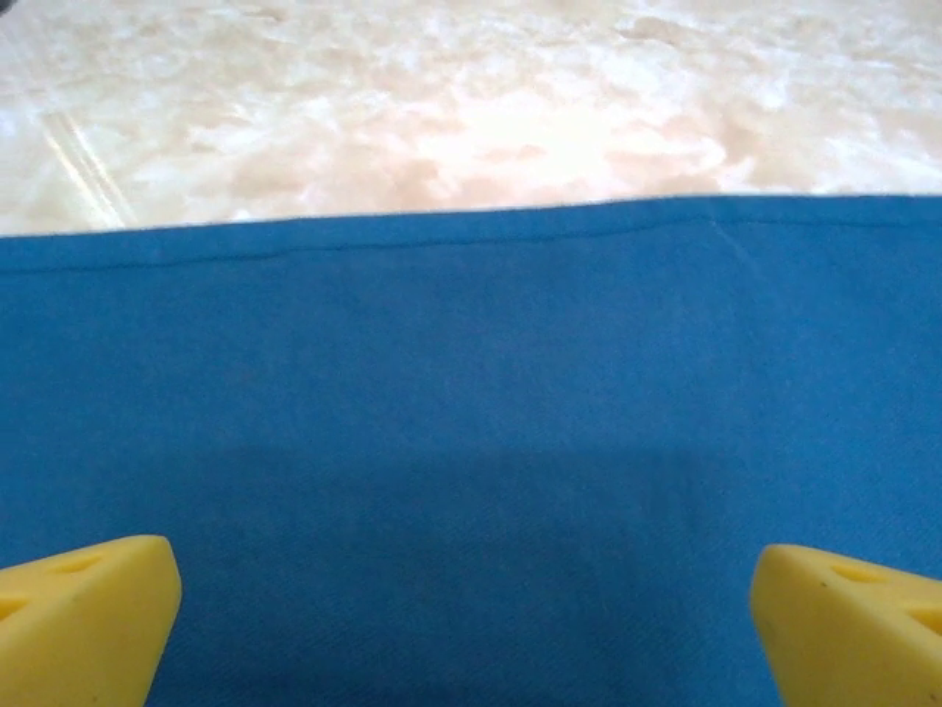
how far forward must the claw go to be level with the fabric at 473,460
About 6.1 cm.
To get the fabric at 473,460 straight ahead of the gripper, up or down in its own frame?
Down.
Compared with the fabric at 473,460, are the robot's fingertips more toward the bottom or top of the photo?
Bottom.
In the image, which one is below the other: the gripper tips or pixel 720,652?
Pixel 720,652.
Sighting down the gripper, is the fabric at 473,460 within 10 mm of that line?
no
